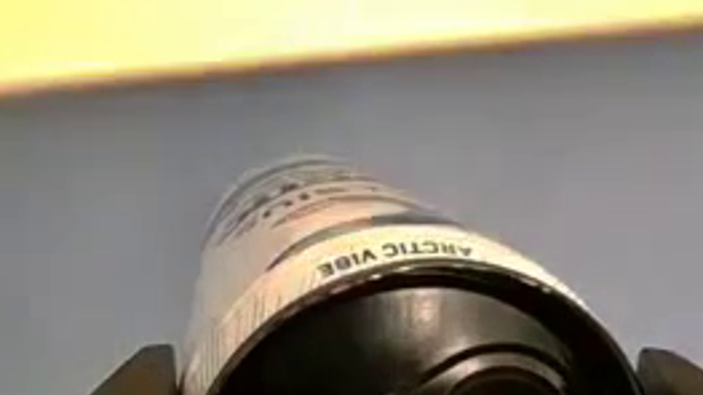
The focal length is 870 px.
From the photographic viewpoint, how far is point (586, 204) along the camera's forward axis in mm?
302

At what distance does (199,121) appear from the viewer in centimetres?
28.3

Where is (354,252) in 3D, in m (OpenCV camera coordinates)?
(0.000, 0.006, 0.093)

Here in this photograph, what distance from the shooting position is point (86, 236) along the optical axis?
0.270 metres

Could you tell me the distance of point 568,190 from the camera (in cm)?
30.1

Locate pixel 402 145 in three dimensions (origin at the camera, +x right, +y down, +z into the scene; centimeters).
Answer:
(1.7, -1.7, 29.2)

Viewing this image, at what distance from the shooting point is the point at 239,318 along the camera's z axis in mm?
92

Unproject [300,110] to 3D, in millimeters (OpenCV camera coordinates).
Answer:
(-17, -28, 288)

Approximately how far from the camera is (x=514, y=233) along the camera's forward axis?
29.6cm

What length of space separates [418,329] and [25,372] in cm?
21.3

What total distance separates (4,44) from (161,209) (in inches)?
2.88

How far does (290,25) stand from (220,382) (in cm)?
16.4

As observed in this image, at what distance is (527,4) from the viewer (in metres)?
0.248

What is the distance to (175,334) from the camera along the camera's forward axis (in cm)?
27.5

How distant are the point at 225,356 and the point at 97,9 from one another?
165 mm

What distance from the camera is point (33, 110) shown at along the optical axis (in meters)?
0.275

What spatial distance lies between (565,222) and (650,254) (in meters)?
0.034
